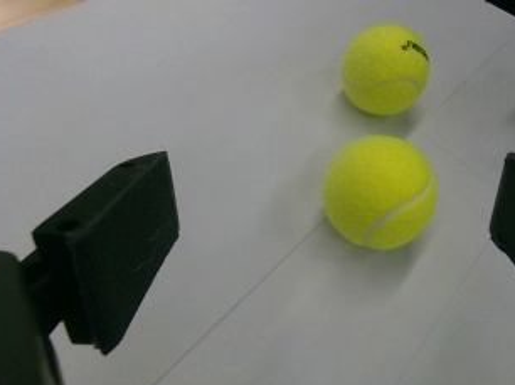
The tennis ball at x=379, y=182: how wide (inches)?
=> approx. 2.4 in
